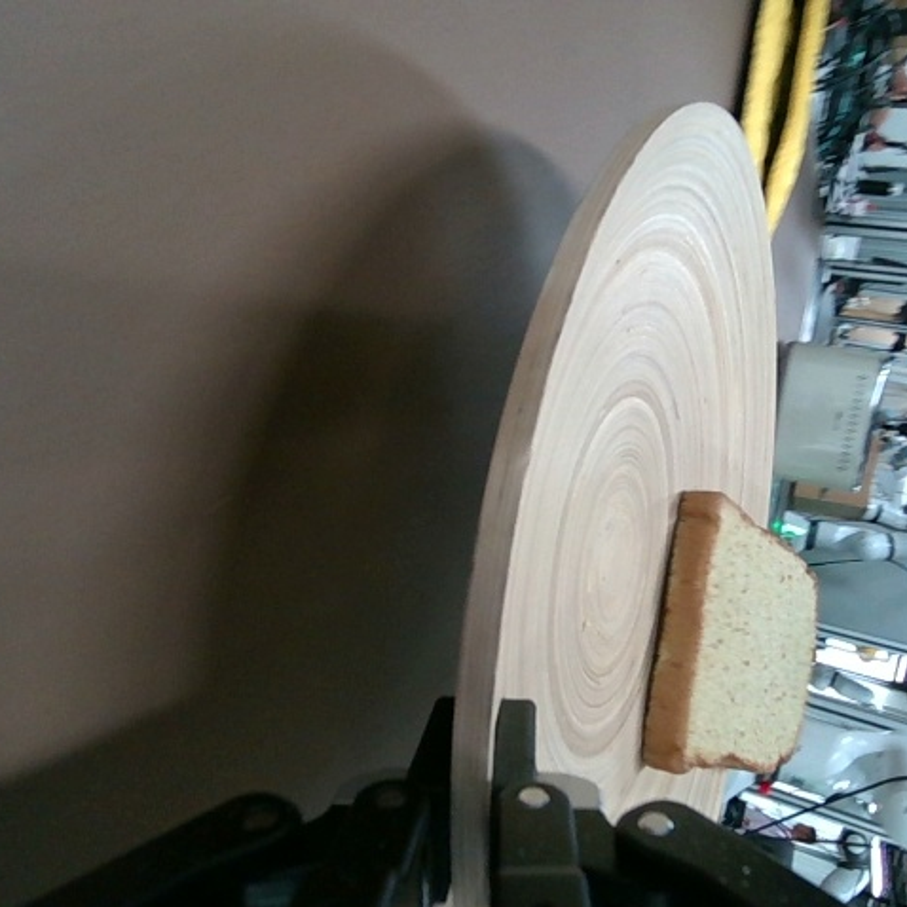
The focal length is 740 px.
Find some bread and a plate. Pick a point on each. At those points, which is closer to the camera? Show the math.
Bread: pixel (740, 636), depth ≈ 30.6 cm
Plate: pixel (617, 437), depth ≈ 22.8 cm
Comparison: 22.8 < 30.6
Closer: plate
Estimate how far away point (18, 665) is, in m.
0.12
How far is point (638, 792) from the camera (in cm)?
27.3
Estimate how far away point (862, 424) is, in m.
1.22
